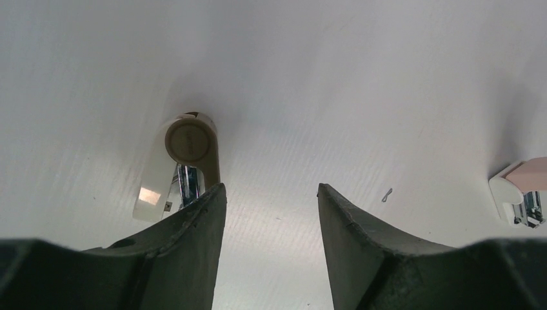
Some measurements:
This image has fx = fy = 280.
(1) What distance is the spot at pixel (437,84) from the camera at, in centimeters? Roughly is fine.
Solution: Its depth is about 20 cm.
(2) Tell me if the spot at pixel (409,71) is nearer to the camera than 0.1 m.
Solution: no
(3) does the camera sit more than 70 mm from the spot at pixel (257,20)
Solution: yes
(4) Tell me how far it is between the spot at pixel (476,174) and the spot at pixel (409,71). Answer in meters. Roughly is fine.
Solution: Around 0.11 m, point to point.
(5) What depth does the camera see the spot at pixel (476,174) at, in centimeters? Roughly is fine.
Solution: Estimated at 23 cm.
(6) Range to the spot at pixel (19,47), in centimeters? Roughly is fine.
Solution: Looks like 14 cm.
